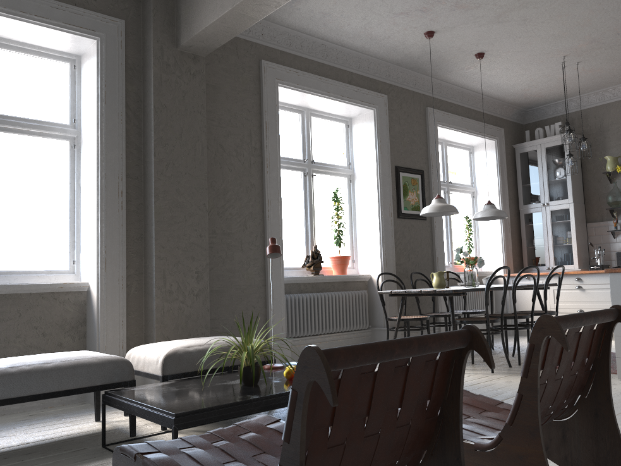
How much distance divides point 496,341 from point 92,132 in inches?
210

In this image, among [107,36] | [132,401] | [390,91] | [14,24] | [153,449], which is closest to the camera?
[153,449]

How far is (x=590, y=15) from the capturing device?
209 inches

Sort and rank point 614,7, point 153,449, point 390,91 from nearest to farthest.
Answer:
1. point 153,449
2. point 614,7
3. point 390,91

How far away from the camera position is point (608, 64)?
657 centimetres

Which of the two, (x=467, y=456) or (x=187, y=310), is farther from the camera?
(x=187, y=310)

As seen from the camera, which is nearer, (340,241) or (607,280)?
(340,241)

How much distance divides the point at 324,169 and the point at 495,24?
90.4 inches

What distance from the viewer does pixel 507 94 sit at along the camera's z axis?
24.9ft

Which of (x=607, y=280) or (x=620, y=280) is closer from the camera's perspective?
(x=620, y=280)

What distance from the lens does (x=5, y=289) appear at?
13.1 feet

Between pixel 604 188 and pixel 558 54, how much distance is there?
2309 millimetres

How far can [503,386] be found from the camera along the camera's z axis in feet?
13.7

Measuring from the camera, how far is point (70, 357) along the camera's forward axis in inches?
123

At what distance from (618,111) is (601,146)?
499 mm

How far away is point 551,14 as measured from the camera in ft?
17.3

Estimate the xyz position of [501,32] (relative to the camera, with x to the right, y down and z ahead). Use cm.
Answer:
(195, -205, 564)

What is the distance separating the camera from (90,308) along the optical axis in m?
4.32

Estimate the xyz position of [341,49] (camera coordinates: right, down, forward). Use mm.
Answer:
(329, -1950, 5921)

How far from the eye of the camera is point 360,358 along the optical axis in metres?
1.07

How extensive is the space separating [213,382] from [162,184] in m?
1.86

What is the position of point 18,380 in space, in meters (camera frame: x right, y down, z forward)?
(-1.46, 0.74, 2.86)

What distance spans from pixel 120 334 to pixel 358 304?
2.70 meters
